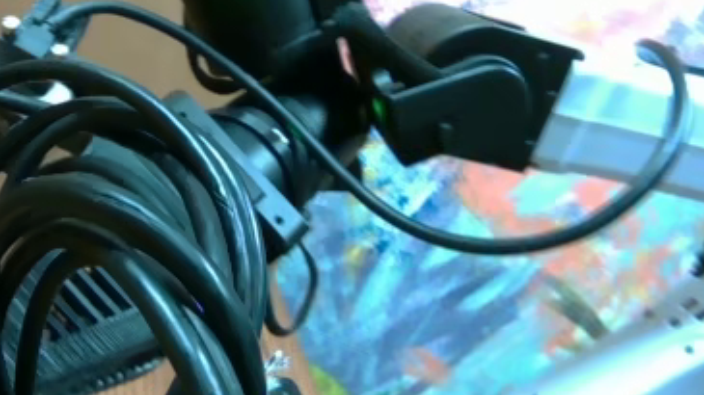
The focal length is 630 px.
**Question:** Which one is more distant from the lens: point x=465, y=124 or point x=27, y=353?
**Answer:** Point x=465, y=124, I'd say.

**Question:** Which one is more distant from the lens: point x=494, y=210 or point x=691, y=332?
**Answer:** Point x=494, y=210, I'd say.

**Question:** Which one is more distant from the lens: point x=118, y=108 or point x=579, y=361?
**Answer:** Point x=579, y=361, I'd say.

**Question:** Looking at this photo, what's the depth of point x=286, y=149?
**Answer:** 24.4 cm or so.

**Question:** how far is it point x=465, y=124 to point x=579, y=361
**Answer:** Best guess: 21.1 cm.

